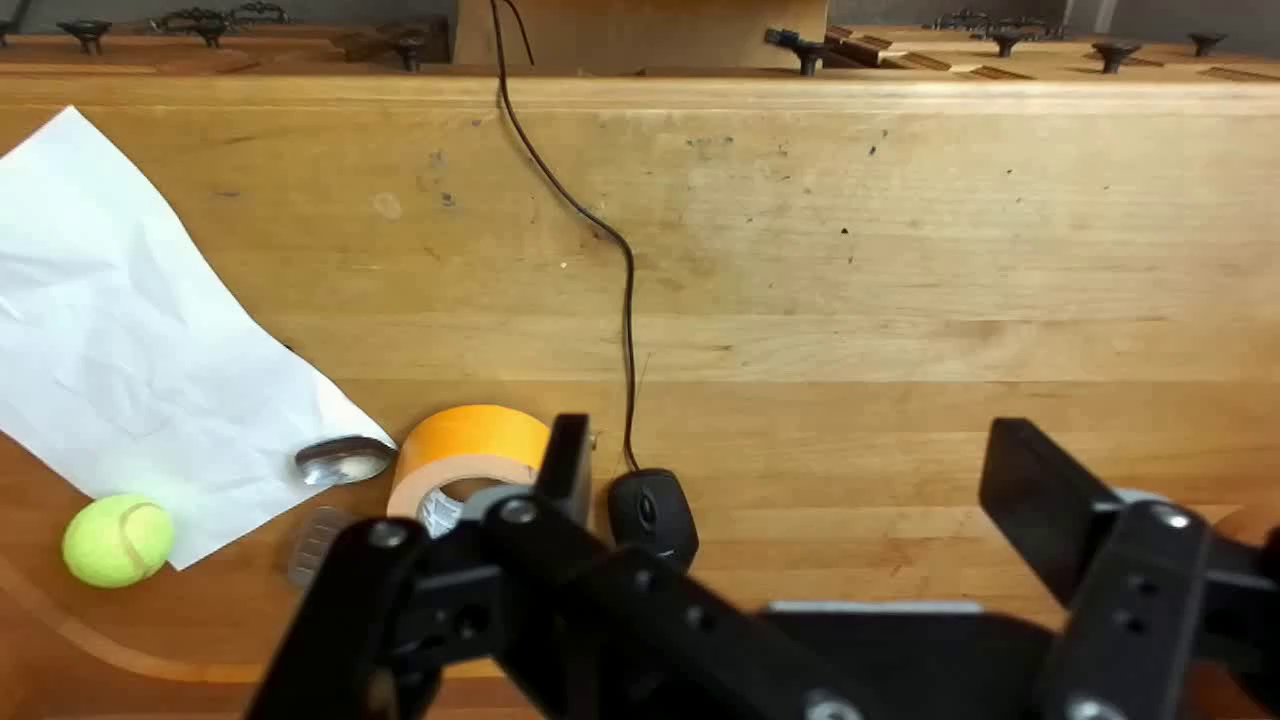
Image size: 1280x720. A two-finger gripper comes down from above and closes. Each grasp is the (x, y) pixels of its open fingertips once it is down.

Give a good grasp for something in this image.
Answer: [[67, 500], [182, 564]]

